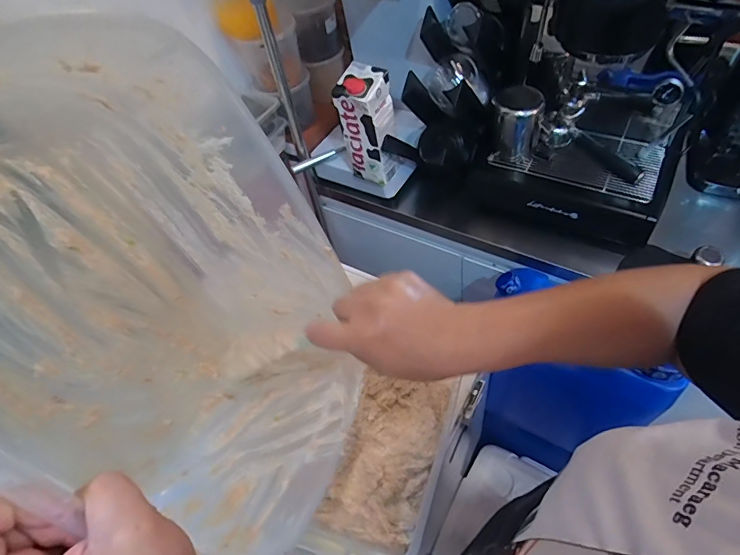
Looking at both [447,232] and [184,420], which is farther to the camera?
[447,232]

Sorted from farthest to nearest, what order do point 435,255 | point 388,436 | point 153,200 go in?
point 435,255 → point 388,436 → point 153,200

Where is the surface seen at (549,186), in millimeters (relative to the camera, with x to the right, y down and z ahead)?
(326, -164, 733)

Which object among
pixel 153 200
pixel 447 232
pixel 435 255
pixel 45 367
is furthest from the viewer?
pixel 435 255

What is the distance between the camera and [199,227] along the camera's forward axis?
42.9 cm

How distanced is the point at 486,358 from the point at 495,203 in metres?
0.55

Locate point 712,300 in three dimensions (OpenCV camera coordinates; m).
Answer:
(0.258, 0.017, 0.293)

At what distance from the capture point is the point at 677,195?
0.77m

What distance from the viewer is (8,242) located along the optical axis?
0.33 meters

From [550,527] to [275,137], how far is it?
0.84m

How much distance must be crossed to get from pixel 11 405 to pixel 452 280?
2.596 ft

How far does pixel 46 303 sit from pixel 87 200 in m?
0.09

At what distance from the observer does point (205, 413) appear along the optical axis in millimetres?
443

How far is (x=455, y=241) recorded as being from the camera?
2.883ft

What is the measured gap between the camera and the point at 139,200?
0.41 metres

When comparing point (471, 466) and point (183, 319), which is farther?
point (471, 466)

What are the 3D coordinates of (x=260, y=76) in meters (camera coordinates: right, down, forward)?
(-0.208, -0.391, 0.850)

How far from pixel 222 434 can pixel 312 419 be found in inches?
3.91

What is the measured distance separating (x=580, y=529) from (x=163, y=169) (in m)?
0.41

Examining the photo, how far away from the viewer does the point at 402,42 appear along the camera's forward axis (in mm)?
839

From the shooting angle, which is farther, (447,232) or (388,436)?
(447,232)

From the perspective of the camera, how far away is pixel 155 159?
1.255 feet

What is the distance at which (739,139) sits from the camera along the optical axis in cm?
76.2
